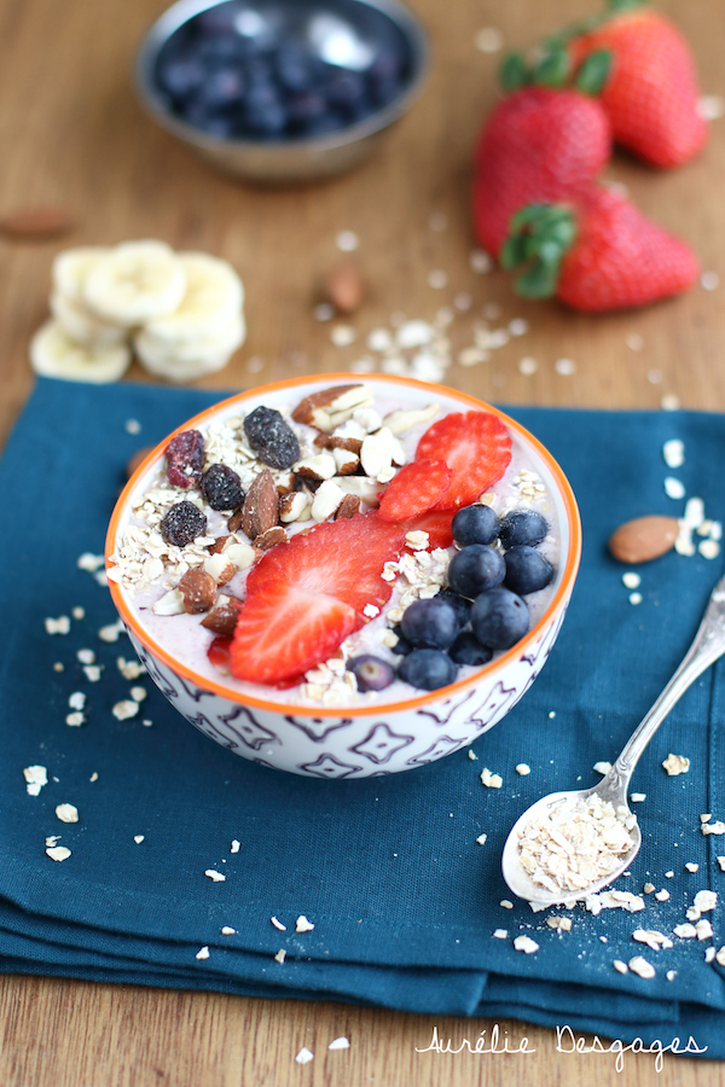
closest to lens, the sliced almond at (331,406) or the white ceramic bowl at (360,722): white ceramic bowl
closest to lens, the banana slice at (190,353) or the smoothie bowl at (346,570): smoothie bowl
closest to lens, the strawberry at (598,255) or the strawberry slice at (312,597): strawberry slice
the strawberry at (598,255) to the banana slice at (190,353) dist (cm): 14.5
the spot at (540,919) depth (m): 0.391
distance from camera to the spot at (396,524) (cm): 40.3
